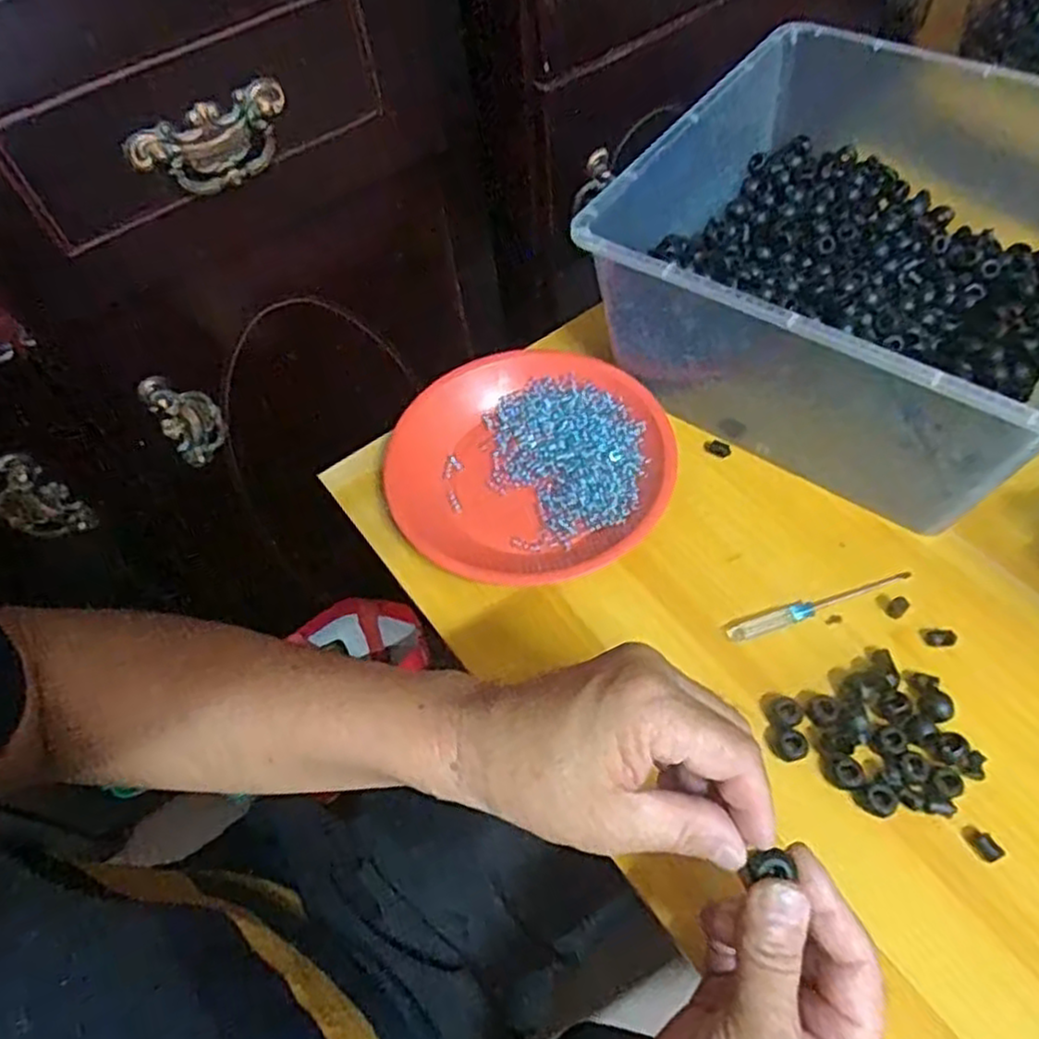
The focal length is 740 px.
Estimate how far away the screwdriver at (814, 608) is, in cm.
45.8
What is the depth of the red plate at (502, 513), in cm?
52.2
